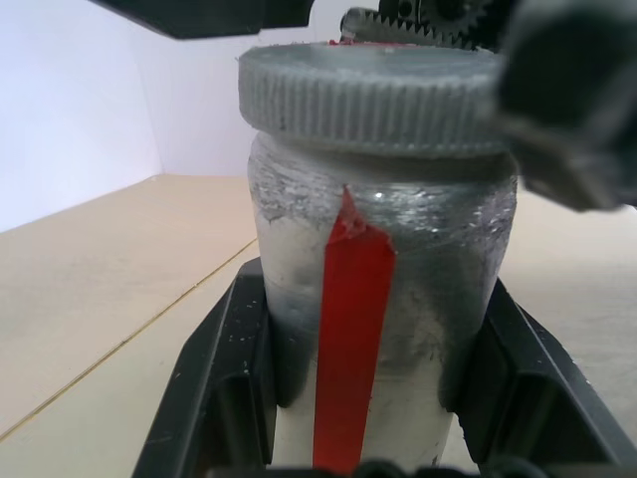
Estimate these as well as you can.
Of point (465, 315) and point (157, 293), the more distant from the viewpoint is point (157, 293).
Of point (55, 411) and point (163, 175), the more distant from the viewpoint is point (163, 175).
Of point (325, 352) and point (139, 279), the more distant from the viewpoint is point (139, 279).
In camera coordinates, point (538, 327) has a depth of 2.6 inches.
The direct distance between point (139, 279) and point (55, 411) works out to 5.9 inches.
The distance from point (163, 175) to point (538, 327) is 31.1 inches.
